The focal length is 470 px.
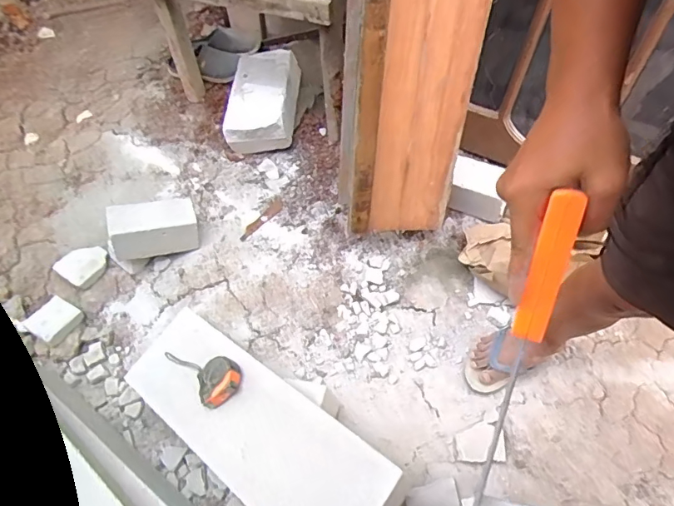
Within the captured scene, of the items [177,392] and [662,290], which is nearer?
[662,290]

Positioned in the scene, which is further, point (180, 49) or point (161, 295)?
point (180, 49)

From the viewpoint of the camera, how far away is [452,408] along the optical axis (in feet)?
3.533

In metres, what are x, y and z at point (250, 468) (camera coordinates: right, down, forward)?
(-0.152, 0.382, 0.828)

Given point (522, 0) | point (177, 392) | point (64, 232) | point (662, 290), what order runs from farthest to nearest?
point (64, 232), point (522, 0), point (177, 392), point (662, 290)

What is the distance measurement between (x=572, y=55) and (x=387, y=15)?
24.93 inches

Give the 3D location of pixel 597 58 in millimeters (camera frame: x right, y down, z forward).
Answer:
(169, -126, 304)

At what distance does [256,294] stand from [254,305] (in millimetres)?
32

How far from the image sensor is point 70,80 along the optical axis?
5.726 ft

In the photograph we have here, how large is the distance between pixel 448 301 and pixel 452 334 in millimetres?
89

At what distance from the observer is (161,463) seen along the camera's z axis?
105.6 centimetres

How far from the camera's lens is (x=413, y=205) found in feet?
3.855

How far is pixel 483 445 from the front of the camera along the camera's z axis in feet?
3.299

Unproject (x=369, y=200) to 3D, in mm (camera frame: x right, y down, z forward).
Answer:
(79, -125, 1127)

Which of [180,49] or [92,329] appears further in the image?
[180,49]

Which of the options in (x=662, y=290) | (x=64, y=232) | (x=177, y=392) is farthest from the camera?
(x=64, y=232)

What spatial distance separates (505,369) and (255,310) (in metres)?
0.620

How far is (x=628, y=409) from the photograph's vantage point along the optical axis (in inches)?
41.09

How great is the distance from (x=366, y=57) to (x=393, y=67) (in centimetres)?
6.4

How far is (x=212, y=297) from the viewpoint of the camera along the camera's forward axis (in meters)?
1.210

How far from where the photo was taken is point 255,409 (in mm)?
885

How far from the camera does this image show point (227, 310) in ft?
3.915

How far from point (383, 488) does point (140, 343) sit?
75.0 cm
